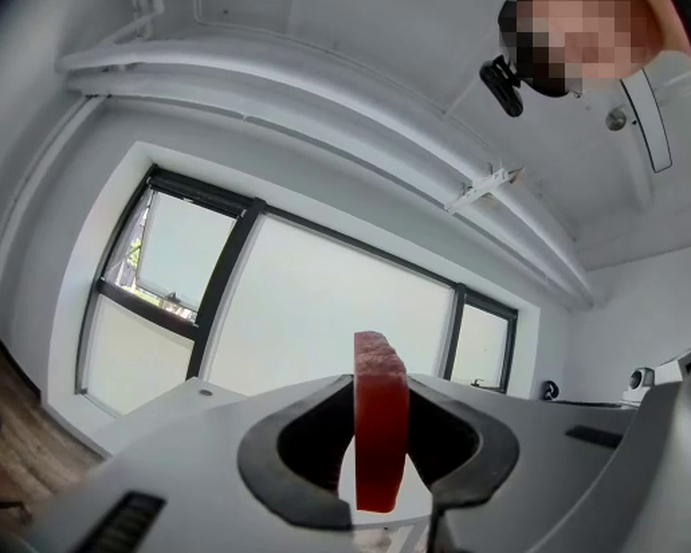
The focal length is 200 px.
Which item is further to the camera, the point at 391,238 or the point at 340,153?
the point at 391,238

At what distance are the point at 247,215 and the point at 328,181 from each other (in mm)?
539

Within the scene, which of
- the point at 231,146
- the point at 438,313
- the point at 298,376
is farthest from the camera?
the point at 438,313

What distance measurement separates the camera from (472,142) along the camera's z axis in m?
1.388

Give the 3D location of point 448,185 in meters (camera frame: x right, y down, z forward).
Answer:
(0.525, -0.475, 0.911)

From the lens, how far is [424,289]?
1.525 meters

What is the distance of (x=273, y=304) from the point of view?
4.064 feet

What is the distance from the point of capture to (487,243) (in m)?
1.255

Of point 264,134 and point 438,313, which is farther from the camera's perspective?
point 438,313

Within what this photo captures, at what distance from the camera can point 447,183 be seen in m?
0.906

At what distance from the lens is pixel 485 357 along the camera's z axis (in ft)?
5.003

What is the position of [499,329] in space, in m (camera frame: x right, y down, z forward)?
(1.500, 0.533, 1.618)

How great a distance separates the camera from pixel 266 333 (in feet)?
3.942

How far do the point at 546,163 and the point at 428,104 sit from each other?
4.156 ft

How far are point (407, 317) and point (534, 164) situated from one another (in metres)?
1.946

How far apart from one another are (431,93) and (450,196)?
108.9 cm

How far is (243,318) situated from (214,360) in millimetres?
315

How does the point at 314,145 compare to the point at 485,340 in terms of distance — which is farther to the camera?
the point at 485,340

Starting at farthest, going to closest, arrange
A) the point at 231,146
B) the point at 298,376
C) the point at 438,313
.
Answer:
the point at 438,313 → the point at 298,376 → the point at 231,146

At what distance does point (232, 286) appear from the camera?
1161 millimetres

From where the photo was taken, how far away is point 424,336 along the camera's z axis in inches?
57.50

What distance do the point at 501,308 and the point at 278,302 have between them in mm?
1941

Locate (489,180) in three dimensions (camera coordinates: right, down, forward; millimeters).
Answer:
(646, -447, 737)
